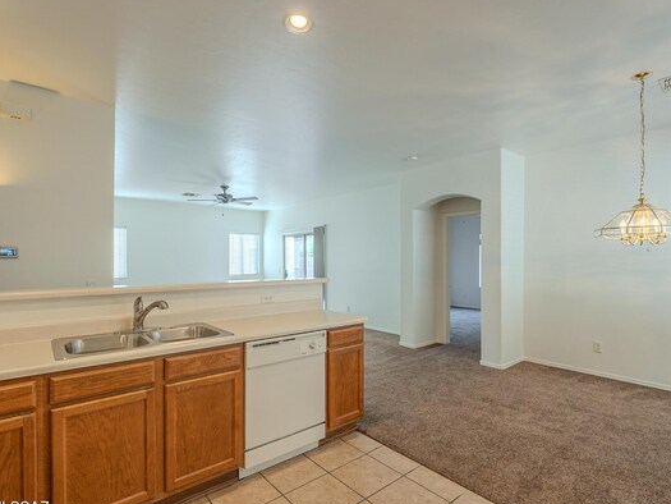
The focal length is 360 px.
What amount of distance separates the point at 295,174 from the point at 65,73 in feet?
11.1

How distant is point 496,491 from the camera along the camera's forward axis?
2.12m

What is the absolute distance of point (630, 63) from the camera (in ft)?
8.11

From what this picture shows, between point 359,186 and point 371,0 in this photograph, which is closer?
point 371,0

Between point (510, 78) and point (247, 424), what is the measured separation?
3077 mm

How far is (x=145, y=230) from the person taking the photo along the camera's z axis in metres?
8.11

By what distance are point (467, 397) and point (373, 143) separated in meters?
2.93

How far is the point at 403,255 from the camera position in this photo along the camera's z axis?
564 cm

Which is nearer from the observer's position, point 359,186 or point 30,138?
point 30,138

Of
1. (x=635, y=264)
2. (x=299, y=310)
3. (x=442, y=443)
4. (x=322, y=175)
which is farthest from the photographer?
(x=322, y=175)

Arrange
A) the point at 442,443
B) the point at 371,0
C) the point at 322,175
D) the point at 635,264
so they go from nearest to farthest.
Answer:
the point at 371,0 < the point at 442,443 < the point at 635,264 < the point at 322,175

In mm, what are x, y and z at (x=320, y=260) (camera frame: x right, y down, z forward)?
(-333, 190, 8137)

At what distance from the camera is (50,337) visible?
2133 mm

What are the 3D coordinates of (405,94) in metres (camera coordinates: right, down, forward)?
(0.58, -1.29, 2.99)

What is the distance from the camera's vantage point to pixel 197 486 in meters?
2.15

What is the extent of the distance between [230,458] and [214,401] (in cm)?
39

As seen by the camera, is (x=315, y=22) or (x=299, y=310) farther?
(x=299, y=310)

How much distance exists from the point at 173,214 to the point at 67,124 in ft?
18.0

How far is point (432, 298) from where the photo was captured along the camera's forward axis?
573cm

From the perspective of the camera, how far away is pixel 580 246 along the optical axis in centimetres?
426

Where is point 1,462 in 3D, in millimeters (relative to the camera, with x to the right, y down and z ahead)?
(-1419, 897, 1572)

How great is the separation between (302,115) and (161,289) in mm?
2015

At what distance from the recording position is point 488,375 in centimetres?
417
